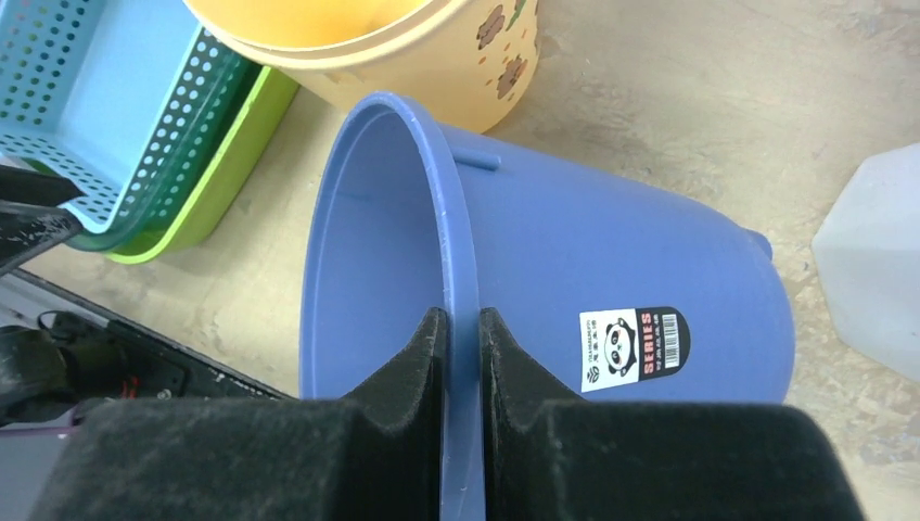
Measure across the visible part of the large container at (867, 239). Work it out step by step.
Real span ≈ 16.5 cm
Edges: (865, 160), (865, 354)
Apparent span = 354 − 160 = 194 px
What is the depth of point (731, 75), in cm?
43.1
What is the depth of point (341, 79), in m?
0.274
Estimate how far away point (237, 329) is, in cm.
53.0
